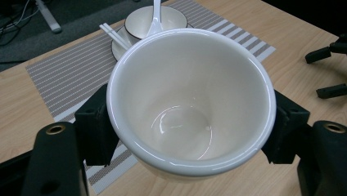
### Quick check: the cup at pixel column 190, row 101 wider than 5 cm? (Y/N)
Y

### For this image, determine the depth of the cup at pixel column 190, row 101.
Approx. 12.9 cm

